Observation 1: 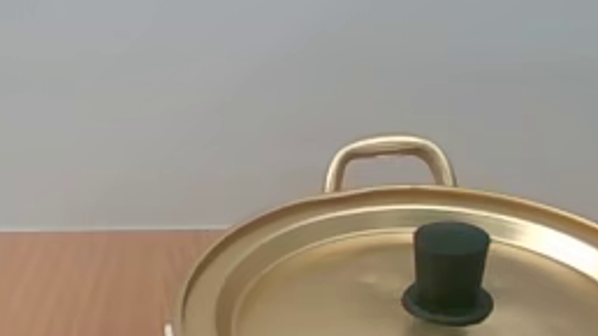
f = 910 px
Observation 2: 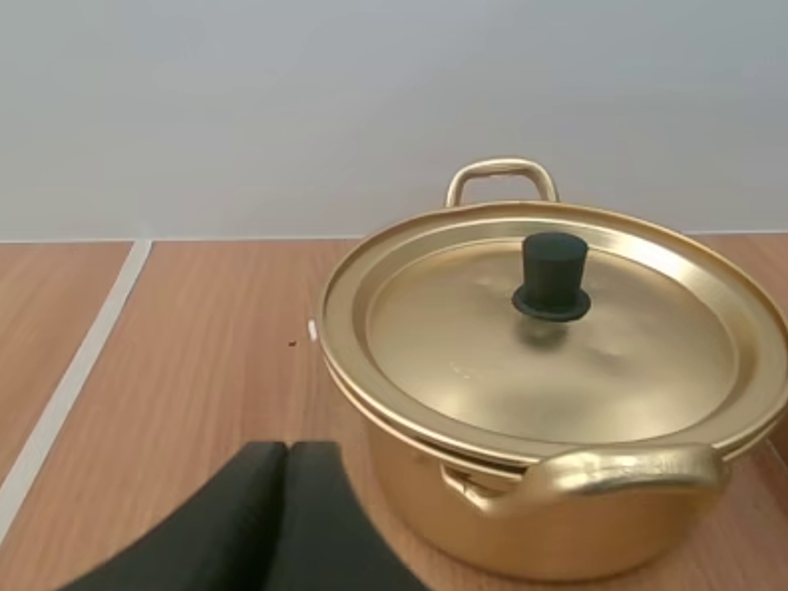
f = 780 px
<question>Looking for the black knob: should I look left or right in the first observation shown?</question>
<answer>right</answer>
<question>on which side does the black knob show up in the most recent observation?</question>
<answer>right</answer>
